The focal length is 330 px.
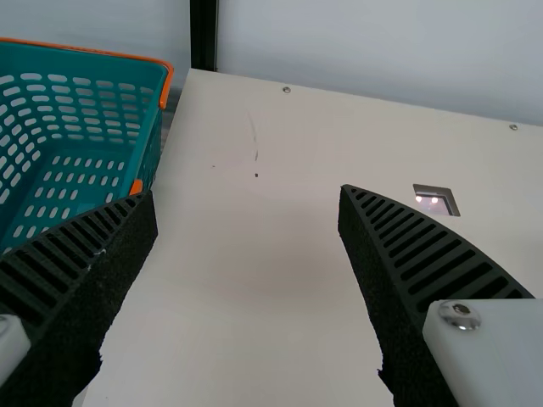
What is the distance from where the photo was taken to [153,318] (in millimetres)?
317

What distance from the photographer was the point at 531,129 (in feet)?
2.049

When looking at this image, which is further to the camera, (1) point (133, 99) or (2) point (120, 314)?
(1) point (133, 99)

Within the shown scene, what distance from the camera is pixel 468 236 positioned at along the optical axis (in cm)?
44.0

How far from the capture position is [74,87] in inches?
20.49

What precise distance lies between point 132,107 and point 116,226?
502 mm

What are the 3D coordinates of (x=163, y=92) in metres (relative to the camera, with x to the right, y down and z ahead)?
(-0.138, -0.134, 0.419)

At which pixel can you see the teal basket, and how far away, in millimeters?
(93, 52), 487 millimeters

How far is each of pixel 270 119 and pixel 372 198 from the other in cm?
42.4

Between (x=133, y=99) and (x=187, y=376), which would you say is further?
(x=133, y=99)

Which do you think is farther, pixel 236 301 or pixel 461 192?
pixel 461 192

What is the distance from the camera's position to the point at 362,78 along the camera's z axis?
24.66 inches

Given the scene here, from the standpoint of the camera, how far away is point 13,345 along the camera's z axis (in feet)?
0.210

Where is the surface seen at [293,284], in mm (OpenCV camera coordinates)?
(23, 94, 361)

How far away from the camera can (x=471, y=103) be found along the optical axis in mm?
659

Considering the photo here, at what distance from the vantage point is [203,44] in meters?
0.546

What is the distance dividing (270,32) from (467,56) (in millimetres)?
355

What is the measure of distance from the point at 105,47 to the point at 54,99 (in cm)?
14.1
